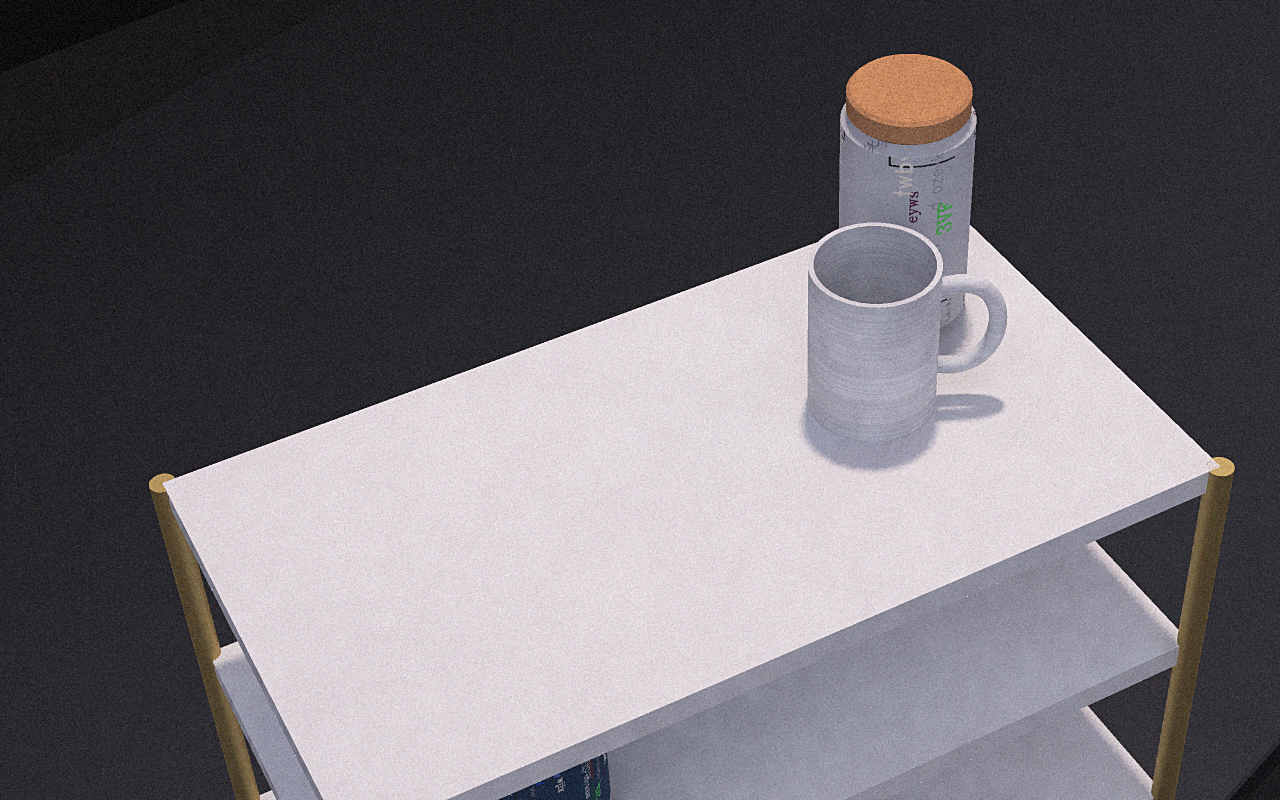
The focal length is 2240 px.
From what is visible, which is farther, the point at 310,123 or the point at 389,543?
the point at 310,123

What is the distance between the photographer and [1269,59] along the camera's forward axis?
1.98 meters

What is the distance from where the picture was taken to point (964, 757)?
1.25 meters

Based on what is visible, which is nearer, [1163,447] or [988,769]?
[1163,447]

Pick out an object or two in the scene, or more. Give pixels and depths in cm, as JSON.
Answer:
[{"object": "mug", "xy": [886, 343], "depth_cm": 116.9}]

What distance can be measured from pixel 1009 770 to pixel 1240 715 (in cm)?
16.4

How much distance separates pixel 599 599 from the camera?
3.750ft

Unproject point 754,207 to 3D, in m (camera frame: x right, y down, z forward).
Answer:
(0.095, -0.160, 1.859)

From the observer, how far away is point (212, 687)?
1327mm

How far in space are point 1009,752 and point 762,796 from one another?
252 millimetres

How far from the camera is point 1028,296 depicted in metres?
1.30

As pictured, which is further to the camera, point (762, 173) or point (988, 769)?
point (762, 173)

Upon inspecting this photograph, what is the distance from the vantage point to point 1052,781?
4.566ft

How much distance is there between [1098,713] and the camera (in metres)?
1.45

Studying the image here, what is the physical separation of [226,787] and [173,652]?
0.419 ft

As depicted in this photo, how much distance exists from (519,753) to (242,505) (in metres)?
0.23

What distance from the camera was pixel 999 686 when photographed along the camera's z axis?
126.9 cm

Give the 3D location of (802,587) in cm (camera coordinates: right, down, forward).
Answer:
(8.3, 9.6, 114.2)
